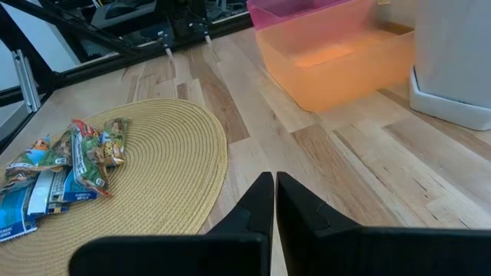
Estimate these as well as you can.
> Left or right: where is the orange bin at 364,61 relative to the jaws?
Right
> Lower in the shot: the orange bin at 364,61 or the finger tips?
The finger tips
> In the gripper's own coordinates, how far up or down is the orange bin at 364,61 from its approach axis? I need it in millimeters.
39 millimeters up
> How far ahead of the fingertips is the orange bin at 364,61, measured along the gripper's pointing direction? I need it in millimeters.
210 millimeters
